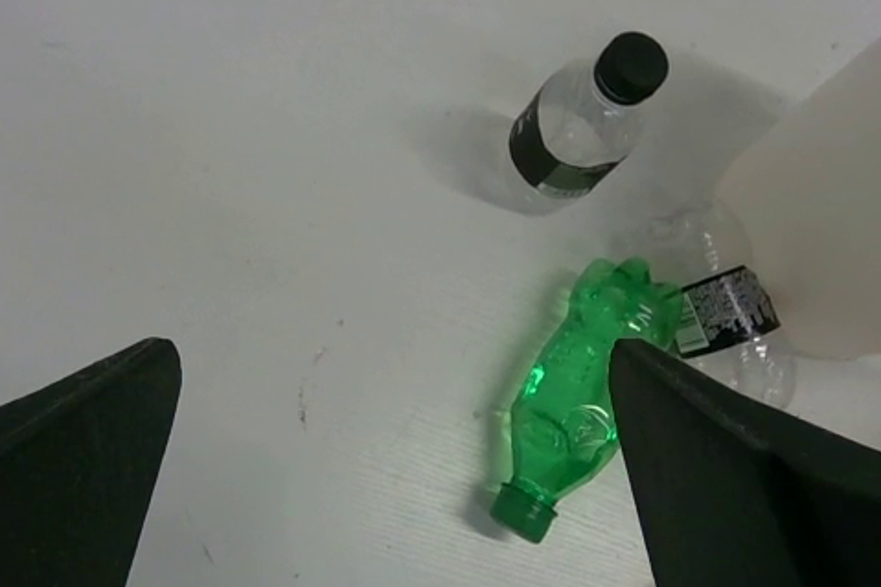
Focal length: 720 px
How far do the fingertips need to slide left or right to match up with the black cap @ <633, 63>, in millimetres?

Right: 105 millimetres.

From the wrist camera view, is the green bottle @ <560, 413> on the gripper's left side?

No.

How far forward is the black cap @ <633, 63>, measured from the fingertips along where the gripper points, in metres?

Around 0.205 metres.

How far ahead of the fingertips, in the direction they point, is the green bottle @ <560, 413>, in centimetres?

Around 9.7 centimetres.

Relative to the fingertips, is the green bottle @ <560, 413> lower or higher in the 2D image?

Lower.

